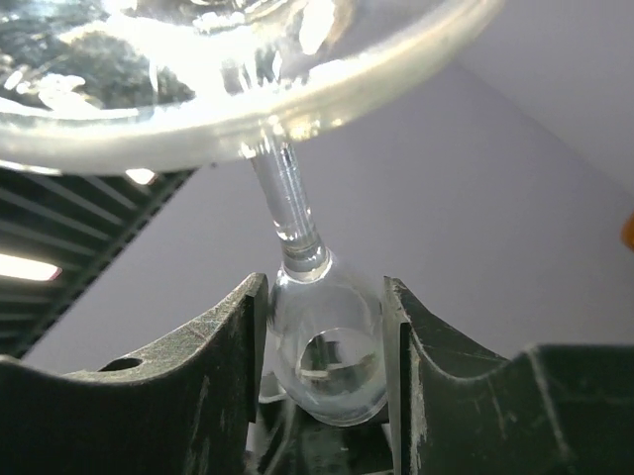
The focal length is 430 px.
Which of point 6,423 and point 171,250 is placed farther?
point 171,250

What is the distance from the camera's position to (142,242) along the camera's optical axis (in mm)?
765

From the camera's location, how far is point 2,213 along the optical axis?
7.191 ft

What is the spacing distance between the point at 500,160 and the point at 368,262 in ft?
1.008

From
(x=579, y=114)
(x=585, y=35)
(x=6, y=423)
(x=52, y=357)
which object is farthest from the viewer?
(x=52, y=357)

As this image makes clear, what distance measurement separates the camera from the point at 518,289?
730 mm

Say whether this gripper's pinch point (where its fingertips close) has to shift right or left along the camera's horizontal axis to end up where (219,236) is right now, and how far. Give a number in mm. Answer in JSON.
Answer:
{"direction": "left", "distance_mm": 173}

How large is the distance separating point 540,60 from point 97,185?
2.648 m

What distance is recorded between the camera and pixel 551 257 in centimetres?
73.5

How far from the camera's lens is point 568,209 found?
74.6 centimetres

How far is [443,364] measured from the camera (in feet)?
0.241

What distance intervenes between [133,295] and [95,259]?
2.778 m

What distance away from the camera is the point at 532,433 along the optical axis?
4.0cm

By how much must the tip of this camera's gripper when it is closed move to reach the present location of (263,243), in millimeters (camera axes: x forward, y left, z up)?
(606, 97, 7)

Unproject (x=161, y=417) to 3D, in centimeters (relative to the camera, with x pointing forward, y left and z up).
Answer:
(6.5, 2.3, -2.7)

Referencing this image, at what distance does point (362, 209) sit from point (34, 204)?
2219 mm

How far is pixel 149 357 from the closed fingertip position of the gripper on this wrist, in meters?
0.075

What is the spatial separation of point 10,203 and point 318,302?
255.7cm

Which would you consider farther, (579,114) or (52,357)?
(52,357)

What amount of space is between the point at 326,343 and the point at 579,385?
0.111 meters

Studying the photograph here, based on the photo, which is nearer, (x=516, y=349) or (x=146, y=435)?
(x=146, y=435)

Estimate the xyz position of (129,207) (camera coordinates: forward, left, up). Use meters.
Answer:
(3.160, 1.338, 0.216)

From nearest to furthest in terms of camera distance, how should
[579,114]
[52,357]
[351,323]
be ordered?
[351,323] < [579,114] < [52,357]

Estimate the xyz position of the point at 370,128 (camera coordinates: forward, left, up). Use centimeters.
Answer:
(77.5, -9.9, 19.9)

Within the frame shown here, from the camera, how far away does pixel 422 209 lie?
753mm

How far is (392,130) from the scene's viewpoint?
2.538 feet

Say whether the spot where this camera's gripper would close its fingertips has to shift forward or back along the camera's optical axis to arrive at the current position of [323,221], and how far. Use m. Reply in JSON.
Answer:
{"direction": "forward", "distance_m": 0.608}
